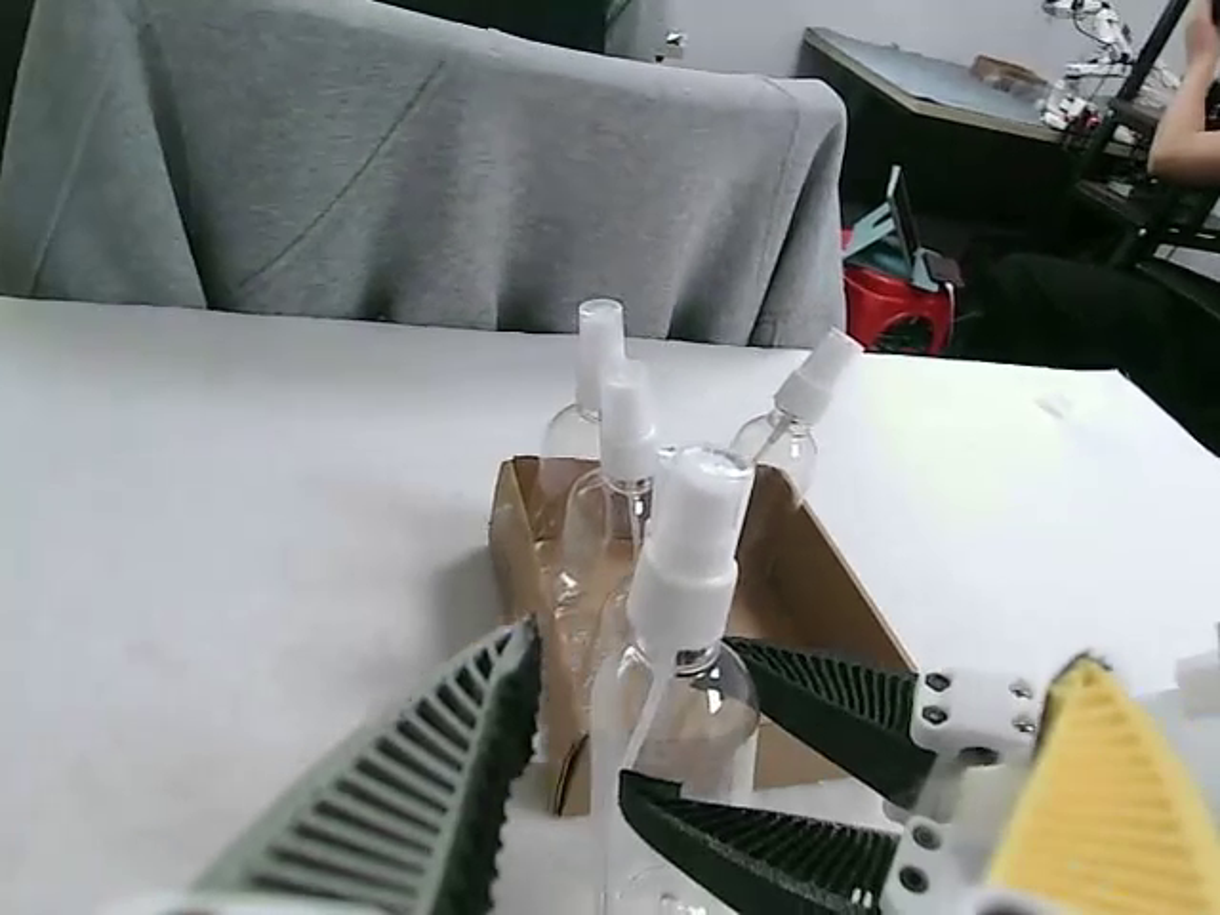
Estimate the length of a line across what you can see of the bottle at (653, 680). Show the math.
True span ≈ 3.6 cm
Endpoints: (595, 680), (750, 680)
Apparent span = 750 - 595 = 155 px
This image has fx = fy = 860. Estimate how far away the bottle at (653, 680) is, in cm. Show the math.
Depth = focal length * true span / apparent span = 860 * 3.6 / 155 = 20.0 cm
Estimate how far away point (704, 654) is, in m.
0.189
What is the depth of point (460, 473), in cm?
45.3
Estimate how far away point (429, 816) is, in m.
0.088
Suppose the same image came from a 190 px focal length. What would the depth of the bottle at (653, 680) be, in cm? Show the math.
Depth = focal length * true span / apparent span = 190 * 3.6 / 155 = 4.4 cm
